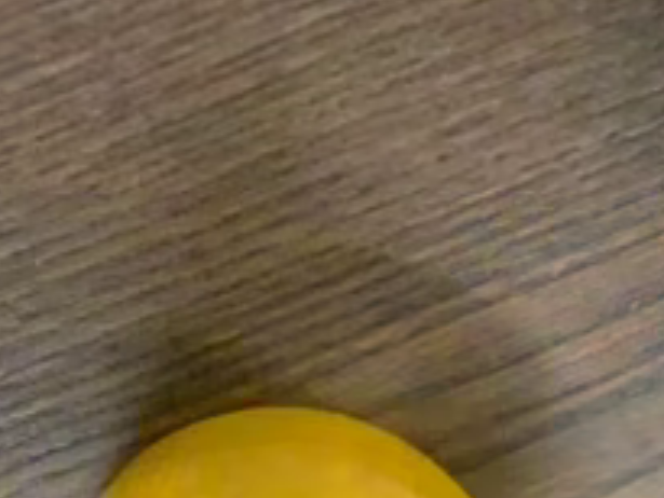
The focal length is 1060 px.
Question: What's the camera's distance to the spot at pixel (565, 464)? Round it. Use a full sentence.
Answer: From the lens, the spot at pixel (565, 464) is about 12 centimetres away.

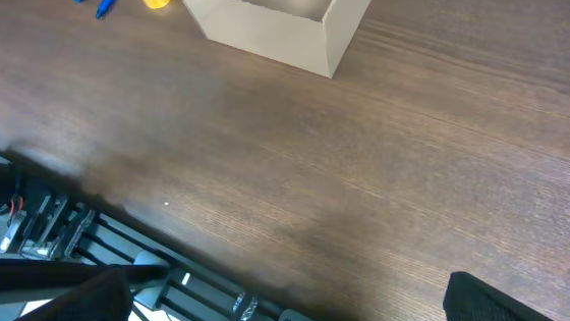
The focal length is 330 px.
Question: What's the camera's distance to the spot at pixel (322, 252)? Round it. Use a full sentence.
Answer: From the lens, the spot at pixel (322, 252) is about 35 centimetres away.

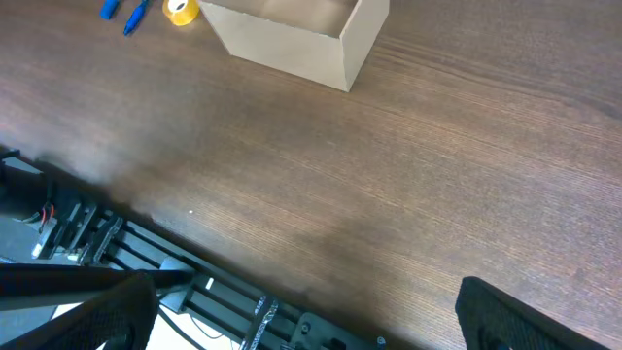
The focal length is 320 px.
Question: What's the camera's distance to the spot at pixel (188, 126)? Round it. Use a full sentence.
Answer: From the lens, the spot at pixel (188, 126) is about 45 centimetres away.

